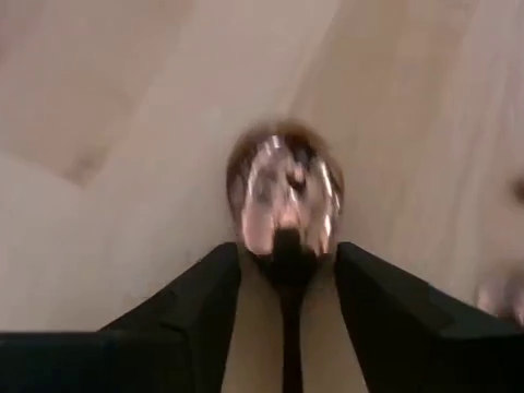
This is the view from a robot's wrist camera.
Question: Please state the horizontal and vertical adjustment that aligns the gripper's axis with the spoon at (283,190).
Answer: 0.3 centimeters to the left and 2.6 centimeters up in the gripper's own frame.

